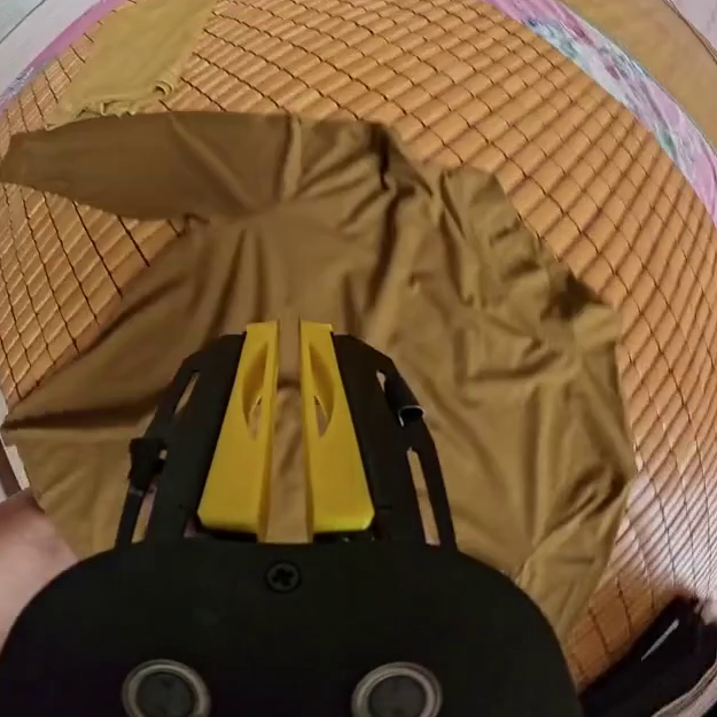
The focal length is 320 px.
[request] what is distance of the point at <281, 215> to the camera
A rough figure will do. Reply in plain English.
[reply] The point at <281, 215> sits about 23 cm away.
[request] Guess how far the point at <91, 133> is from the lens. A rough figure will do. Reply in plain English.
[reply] I'd estimate 23 cm.
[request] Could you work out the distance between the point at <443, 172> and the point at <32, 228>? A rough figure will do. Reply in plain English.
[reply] That's roughly 46 cm.
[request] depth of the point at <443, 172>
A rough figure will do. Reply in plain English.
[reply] Around 23 cm.
